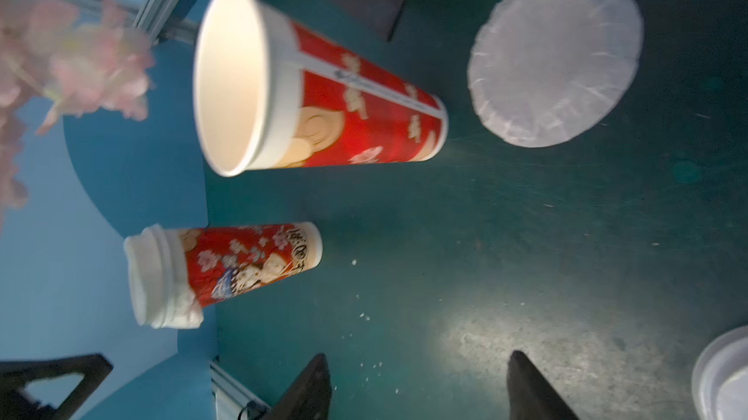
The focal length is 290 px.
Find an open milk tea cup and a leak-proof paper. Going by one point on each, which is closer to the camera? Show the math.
Open milk tea cup: pixel (319, 97), depth: about 14.9 cm
Leak-proof paper: pixel (554, 57), depth: about 20.7 cm
Comparison: 14.9 < 20.7
Answer: open milk tea cup
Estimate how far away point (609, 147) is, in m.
0.193
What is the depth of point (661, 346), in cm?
18.2
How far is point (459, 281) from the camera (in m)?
0.268
